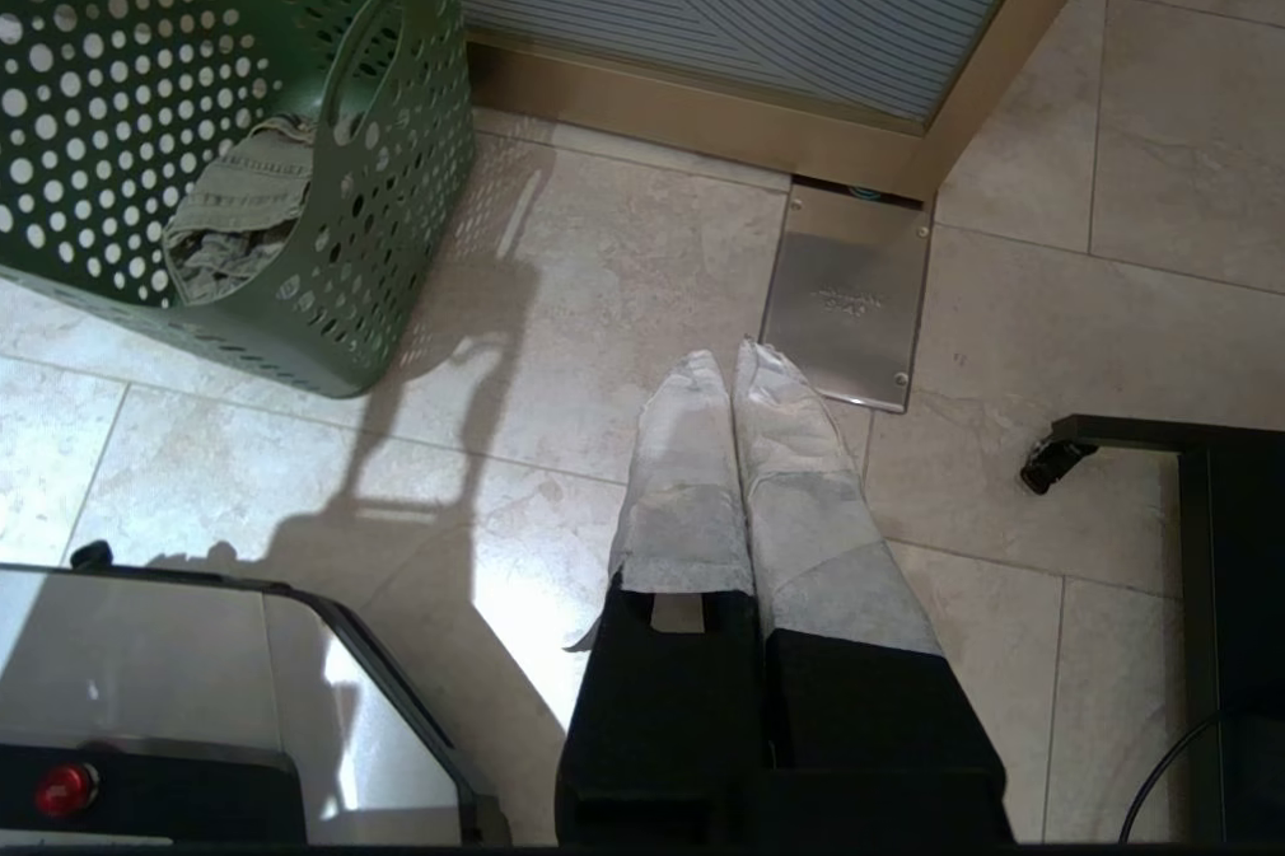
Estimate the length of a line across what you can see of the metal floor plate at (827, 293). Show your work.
Real span ≈ 15.6 cm
Edge pixels: (771, 282), (919, 313)
Span in the image = √((919 − 771)² + (313 − 282)²) = 151 px
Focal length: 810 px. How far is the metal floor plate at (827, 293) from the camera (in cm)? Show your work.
Distance from the camera = focal length × real span ÷ span in the image = 810 × 15.6 ÷ 151 = 83.7 cm
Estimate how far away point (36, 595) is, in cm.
49.3
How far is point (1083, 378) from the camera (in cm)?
81.4
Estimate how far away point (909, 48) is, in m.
0.657
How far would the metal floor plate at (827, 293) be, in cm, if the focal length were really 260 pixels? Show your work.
Distance from the camera = focal length × real span ÷ span in the image = 260 × 15.6 ÷ 151 = 26.9 cm
